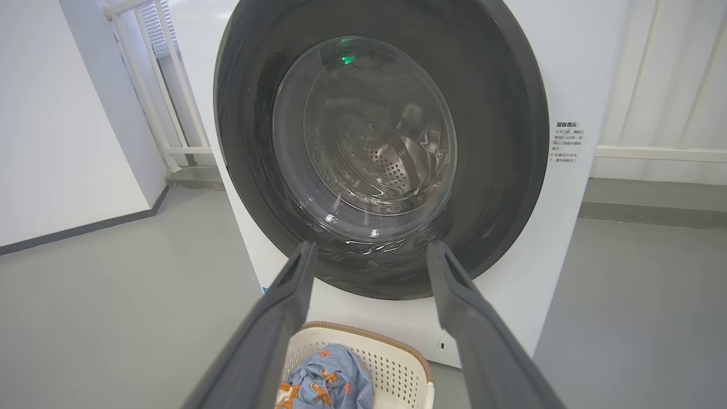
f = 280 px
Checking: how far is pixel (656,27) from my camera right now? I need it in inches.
Approximately 28.9in

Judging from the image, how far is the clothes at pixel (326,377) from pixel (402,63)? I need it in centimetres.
Approximately 46.9cm

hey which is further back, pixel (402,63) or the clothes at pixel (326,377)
The clothes at pixel (326,377)

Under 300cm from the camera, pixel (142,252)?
Yes

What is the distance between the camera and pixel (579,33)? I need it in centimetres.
Approximately 24.9cm

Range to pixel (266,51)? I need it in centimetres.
Approximately 35.2cm

